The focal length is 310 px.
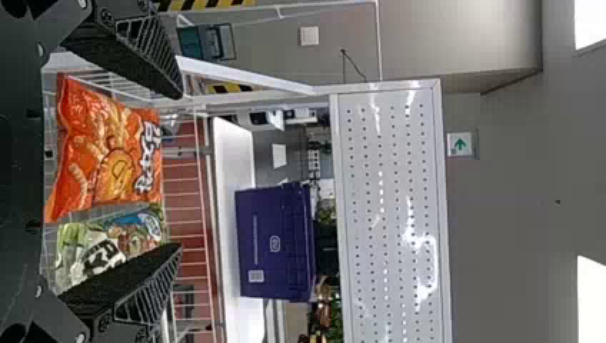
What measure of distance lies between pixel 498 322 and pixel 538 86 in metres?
2.070

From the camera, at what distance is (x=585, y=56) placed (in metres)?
1.719

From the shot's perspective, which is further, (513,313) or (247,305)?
(513,313)

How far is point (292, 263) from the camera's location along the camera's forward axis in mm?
1399

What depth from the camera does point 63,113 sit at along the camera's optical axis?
1.037ft

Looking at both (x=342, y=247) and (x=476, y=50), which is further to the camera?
(x=476, y=50)

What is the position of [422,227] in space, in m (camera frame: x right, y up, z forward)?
(0.211, -0.102, 0.547)

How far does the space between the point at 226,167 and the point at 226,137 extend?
0.457ft

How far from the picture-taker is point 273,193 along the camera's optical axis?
4.636 feet

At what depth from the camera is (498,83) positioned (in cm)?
244.4

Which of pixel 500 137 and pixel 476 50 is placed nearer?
pixel 476 50

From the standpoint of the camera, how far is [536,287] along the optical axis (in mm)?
2229

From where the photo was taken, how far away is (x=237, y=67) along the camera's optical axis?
7.435 ft

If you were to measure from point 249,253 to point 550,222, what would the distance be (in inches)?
79.19

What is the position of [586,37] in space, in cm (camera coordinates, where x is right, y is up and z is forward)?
(156.8, 73.3, 170.0)

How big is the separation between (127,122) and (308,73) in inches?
75.57

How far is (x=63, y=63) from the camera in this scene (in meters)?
0.281
